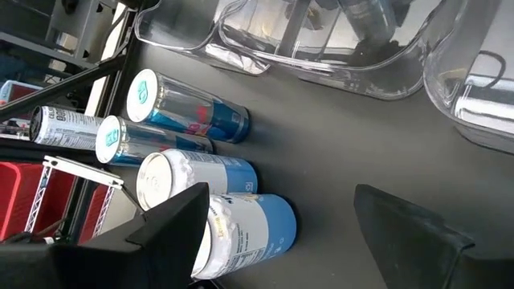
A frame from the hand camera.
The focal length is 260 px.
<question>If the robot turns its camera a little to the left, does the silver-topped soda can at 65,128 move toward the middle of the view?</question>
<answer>yes</answer>
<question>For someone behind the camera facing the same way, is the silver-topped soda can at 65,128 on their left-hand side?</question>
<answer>yes</answer>
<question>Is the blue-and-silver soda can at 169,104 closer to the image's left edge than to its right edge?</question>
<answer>yes</answer>
